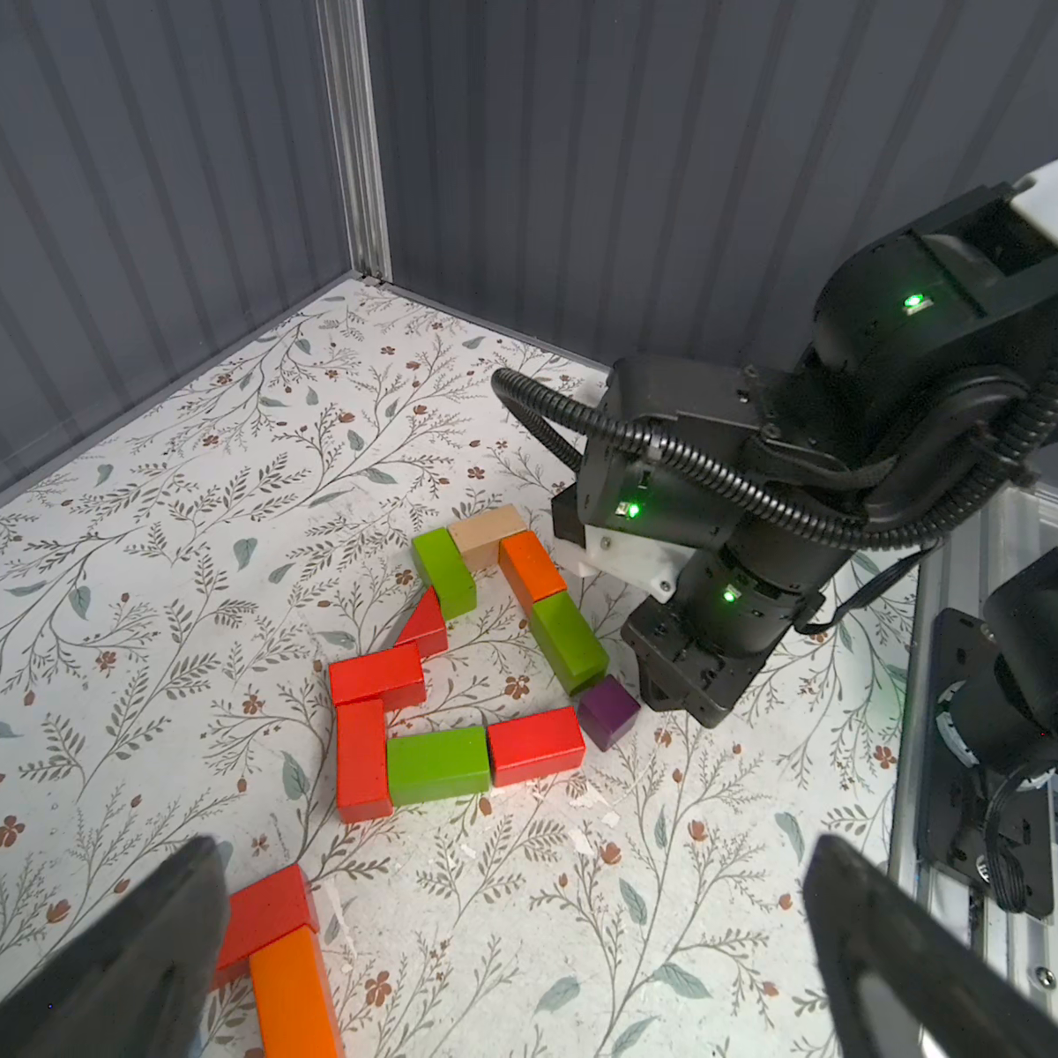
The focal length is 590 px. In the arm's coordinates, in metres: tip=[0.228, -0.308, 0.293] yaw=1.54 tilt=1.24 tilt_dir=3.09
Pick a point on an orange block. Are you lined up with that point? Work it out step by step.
Orange block: at (292, 982)
Spot straight below the gripper: (488, 1049)
Error right in the image: about -0.095 m
Error up in the image: about 0.021 m
Image right, in the arm's axes = (cos(yaw), sin(yaw)) = (cos(1.54), sin(1.54)) = (0.031, 1.000)
Image up, in the arm's axes = (-sin(yaw), cos(yaw)) = (-1.000, 0.031)
Move = error right * image right + error up * image up = -0.095 * (0.031, 1.000) + 0.021 * (-1.000, 0.031) = (-0.024, -0.094) m
Goal = tip + move = (0.228, -0.308) + (-0.024, -0.094) = (0.204, -0.402) m
Length of the move = sqrt((-0.024)^2 + (-0.094)^2) = 0.097 m
Lined up (within 0.02 m)? 0.097 >= 0.02, so no
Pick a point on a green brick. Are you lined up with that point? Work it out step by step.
Green brick: at (438, 765)
Spot straight below the gripper: (488, 1049)
Error right in the image: about -0.033 m
Error up in the image: about 0.121 m
Image right, in the arm's axes = (cos(yaw), sin(yaw)) = (cos(1.54), sin(1.54)) = (0.031, 1.000)
Image up, in the arm's axes = (-sin(yaw), cos(yaw)) = (-1.000, 0.031)
Move = error right * image right + error up * image up = -0.033 * (0.031, 1.000) + 0.121 * (-1.000, 0.031) = (-0.122, -0.029) m
Goal = tip + move = (0.228, -0.308) + (-0.122, -0.029) = (0.106, -0.337) m
Length of the move = sqrt((-0.122)^2 + (-0.029)^2) = 0.125 m
Lined up (within 0.02 m)? 0.125 >= 0.02, so no
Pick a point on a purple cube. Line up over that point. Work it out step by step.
Purple cube: at (609, 711)
Spot straight below the gripper: (488, 1049)
Error right in the image: about 0.076 m
Error up in the image: about 0.159 m
Image right, in the arm's axes = (cos(yaw), sin(yaw)) = (cos(1.54), sin(1.54)) = (0.031, 1.000)
Image up, in the arm's axes = (-sin(yaw), cos(yaw)) = (-1.000, 0.031)
Move = error right * image right + error up * image up = 0.076 * (0.031, 1.000) + 0.159 * (-1.000, 0.031) = (-0.157, 0.081) m
Goal = tip + move = (0.228, -0.308) + (-0.157, 0.081) = (0.071, -0.227) m
Length of the move = sqrt((-0.157)^2 + 0.081^2) = 0.177 m
Lined up already (within 0.02 m)? 0.177 >= 0.02, so no
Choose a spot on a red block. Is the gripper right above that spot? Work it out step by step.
Red block: at (539, 747)
Spot straight below the gripper: (488, 1049)
Error right in the image: about 0.028 m
Error up in the image: about 0.133 m
Image right, in the arm's axes = (cos(yaw), sin(yaw)) = (cos(1.54), sin(1.54)) = (0.031, 1.000)
Image up, in the arm's axes = (-sin(yaw), cos(yaw)) = (-1.000, 0.031)
Move = error right * image right + error up * image up = 0.028 * (0.031, 1.000) + 0.133 * (-1.000, 0.031) = (-0.132, 0.032) m
Goal = tip + move = (0.228, -0.308) + (-0.132, 0.032) = (0.096, -0.276) m
Length of the move = sqrt((-0.132)^2 + 0.032^2) = 0.136 m
Lined up (within 0.02 m)? 0.136 >= 0.02, so no
